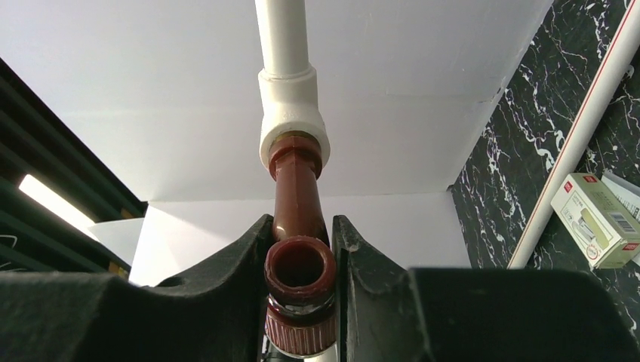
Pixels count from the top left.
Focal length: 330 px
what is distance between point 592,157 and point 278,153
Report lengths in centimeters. 47.2 centimeters
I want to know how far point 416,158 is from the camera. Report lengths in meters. 0.861 meters
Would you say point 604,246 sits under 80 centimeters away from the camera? yes
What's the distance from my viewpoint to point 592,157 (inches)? 17.0 inches
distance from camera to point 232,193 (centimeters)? 100.1 centimeters
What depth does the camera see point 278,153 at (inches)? 6.3 inches
